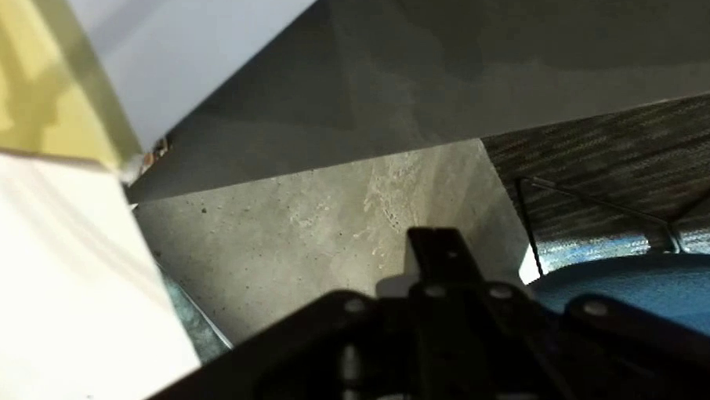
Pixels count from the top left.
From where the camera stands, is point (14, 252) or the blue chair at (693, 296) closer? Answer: point (14, 252)
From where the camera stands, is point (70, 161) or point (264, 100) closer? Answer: point (70, 161)
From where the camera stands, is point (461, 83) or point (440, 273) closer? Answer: point (440, 273)
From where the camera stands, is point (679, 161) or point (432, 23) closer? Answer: point (432, 23)
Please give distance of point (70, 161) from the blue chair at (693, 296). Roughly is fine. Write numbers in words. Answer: eighty centimetres
